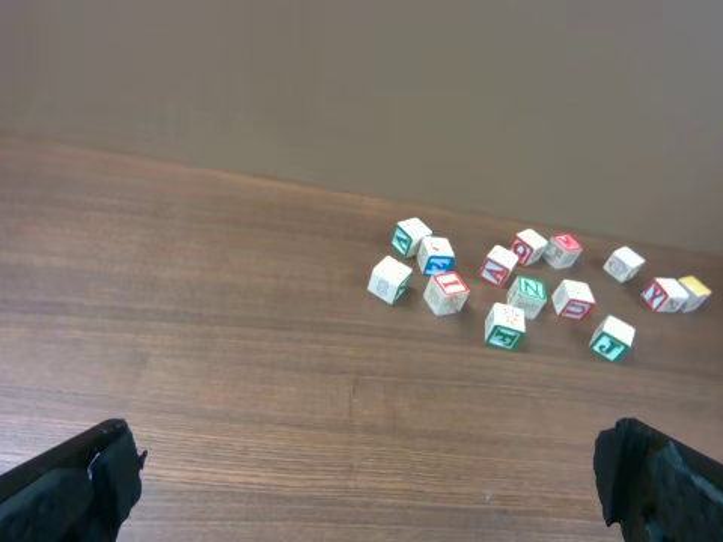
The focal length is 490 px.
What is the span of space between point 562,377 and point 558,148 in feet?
0.927

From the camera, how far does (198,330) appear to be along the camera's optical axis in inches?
16.31

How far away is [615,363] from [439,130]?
319mm

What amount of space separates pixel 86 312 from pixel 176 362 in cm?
9.0

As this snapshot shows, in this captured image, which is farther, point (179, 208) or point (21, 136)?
point (21, 136)

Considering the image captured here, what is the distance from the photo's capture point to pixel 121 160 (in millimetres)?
570

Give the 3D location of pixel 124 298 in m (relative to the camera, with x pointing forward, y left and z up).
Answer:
(0.423, 0.203, -0.024)

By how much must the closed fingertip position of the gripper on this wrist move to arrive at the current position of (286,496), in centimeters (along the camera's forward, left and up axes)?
(23.2, 5.2, -11.7)

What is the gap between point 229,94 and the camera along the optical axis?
1.758 feet

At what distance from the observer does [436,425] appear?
1.288ft

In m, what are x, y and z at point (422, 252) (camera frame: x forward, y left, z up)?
(0.533, -0.067, 0.020)

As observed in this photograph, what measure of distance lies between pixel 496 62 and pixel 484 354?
307 millimetres

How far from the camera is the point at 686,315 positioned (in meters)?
0.578

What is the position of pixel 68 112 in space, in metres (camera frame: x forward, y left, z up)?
(0.548, 0.324, 0.176)

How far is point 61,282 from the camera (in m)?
0.423

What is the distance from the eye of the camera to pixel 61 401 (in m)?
0.345

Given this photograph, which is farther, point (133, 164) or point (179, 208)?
point (133, 164)

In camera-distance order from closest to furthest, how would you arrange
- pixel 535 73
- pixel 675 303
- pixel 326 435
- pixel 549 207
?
1. pixel 326 435
2. pixel 535 73
3. pixel 675 303
4. pixel 549 207

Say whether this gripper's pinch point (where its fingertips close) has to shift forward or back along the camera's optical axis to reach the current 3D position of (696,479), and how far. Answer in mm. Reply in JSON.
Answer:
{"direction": "back", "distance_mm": 26}

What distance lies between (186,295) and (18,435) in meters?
0.160

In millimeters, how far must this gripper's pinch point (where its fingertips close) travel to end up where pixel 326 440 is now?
285

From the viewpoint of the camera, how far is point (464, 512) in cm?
34.3

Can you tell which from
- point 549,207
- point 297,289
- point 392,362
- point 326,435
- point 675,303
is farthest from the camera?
point 549,207

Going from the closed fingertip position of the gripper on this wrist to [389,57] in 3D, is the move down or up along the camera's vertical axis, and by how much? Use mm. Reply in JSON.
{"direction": "up", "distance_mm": 257}

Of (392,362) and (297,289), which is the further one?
(297,289)

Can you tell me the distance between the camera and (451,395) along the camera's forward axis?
0.418 meters

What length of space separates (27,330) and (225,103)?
0.301m
